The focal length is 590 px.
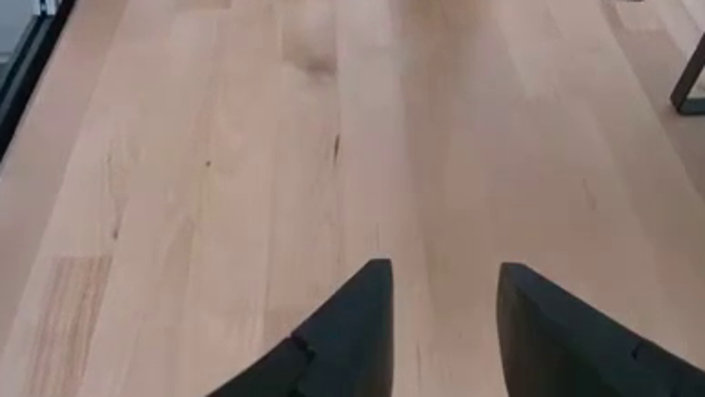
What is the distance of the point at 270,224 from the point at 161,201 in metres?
0.076

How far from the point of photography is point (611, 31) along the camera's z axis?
490 millimetres

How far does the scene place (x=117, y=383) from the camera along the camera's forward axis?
0.311 metres

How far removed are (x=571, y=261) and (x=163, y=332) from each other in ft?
0.782

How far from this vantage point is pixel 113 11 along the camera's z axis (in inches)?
21.07

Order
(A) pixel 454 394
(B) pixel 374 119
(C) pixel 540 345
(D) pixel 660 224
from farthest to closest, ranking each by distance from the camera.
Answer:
(B) pixel 374 119 → (D) pixel 660 224 → (A) pixel 454 394 → (C) pixel 540 345

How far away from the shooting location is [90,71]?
0.481 metres

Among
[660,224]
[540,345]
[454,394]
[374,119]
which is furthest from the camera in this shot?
[374,119]

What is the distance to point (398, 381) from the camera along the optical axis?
0.303 metres

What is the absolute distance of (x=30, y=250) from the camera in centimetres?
37.0

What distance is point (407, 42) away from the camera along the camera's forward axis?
1.609ft

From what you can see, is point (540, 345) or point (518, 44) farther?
point (518, 44)

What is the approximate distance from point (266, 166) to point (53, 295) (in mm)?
149

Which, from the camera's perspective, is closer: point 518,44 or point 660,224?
point 660,224

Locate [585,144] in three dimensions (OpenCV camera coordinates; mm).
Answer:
(166, -38, 406)

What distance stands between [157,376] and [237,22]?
0.319 meters

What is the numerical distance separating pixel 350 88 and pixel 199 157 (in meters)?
0.126

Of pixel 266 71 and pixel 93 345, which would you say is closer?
pixel 93 345

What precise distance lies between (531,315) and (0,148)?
448 mm

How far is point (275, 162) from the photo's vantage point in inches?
16.04

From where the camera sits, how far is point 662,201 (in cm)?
37.1

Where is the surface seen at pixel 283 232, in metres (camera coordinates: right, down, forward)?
(-0.042, 0.021, 0.369)

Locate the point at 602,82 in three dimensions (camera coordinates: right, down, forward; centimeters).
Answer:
(19.7, -9.1, 44.9)
